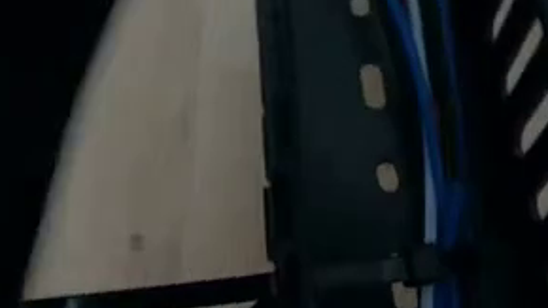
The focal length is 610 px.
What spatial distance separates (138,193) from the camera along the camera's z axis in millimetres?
199

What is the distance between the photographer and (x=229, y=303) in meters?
0.173

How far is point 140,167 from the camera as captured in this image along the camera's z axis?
8.01 inches

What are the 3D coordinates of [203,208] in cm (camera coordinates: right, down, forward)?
(-2.2, 1.7, 19.1)

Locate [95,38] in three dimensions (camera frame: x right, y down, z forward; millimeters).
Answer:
(-25, -16, 87)

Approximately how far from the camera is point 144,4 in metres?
0.232

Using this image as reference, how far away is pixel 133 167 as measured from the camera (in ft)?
0.669

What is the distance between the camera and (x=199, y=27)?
221mm

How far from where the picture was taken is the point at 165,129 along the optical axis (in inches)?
8.15

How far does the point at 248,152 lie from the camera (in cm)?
19.5

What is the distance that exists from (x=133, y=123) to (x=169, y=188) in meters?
0.030

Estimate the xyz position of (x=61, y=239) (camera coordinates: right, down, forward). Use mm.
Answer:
(-71, 28, 200)

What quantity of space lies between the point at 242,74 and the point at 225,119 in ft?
0.056

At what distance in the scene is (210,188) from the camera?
19.3 cm
